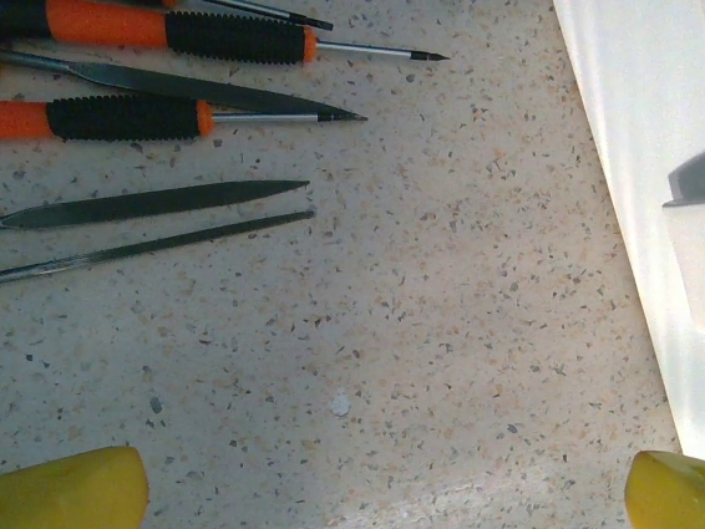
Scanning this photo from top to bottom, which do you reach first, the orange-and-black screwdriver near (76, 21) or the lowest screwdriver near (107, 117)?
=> the orange-and-black screwdriver
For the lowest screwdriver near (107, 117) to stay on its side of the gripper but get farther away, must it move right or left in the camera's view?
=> left
